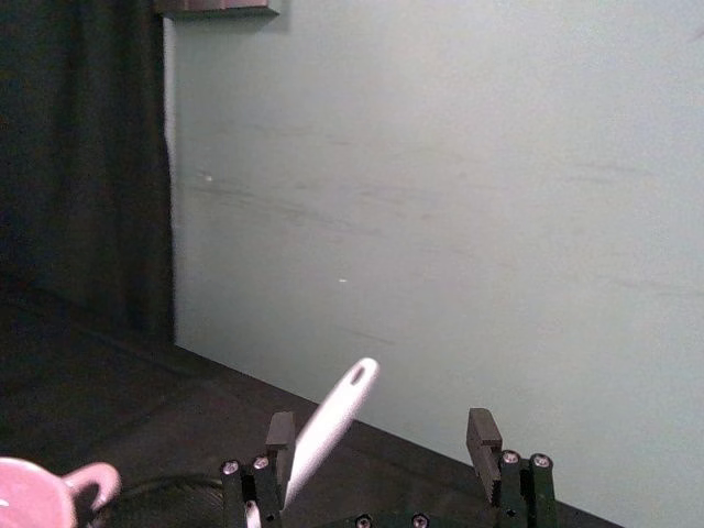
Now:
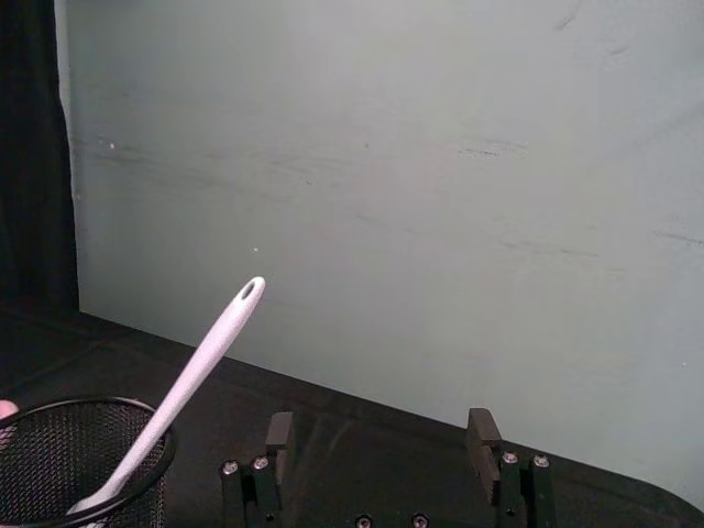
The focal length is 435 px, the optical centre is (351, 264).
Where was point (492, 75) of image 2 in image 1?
[607, 96]
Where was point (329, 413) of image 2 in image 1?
[428, 477]
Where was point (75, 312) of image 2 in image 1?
[173, 347]
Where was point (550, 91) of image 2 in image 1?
[681, 111]
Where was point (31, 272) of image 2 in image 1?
[136, 296]
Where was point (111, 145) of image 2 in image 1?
[209, 178]
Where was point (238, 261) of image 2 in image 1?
[325, 292]
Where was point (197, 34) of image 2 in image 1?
[290, 70]
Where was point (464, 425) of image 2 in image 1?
[569, 482]
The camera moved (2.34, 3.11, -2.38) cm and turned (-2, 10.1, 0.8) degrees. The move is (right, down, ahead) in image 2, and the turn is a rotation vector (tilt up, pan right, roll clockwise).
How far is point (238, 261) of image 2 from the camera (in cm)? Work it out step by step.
In image 1: (325, 292)
Lens distortion: small
Corrected for the turn = (325, 292) rotated by (2, -10.1, -0.8) degrees = (247, 278)
Shift in y = 278 - 261 = 17 px
Pixels from centre = 278 - 264 = 14 px
Depth = (focal length * move down - pixels from centre * move ahead) / shift = (435 * 3.11 - 14 * (-2.38)) / 17 = (1352.85 - (-33.32)) / 17 = 1386.17 / 17 = 81.5 cm
